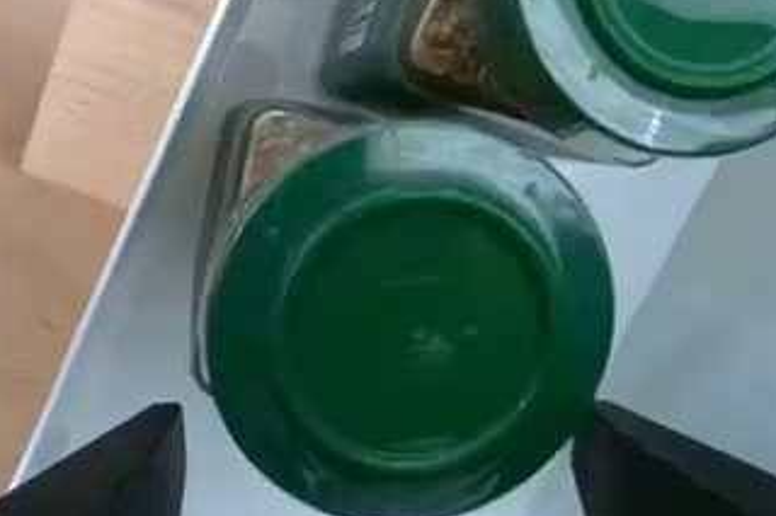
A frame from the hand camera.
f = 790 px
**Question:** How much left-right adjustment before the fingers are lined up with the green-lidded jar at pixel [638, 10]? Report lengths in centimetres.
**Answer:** Approximately 2.2 cm right.

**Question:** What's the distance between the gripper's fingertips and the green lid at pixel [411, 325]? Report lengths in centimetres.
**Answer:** About 2.6 cm.

